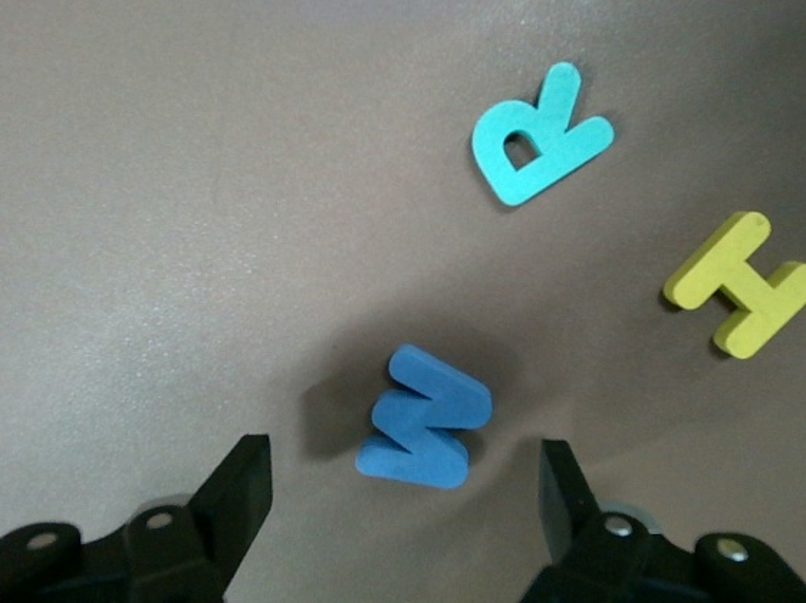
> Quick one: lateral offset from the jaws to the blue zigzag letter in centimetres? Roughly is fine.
1 right
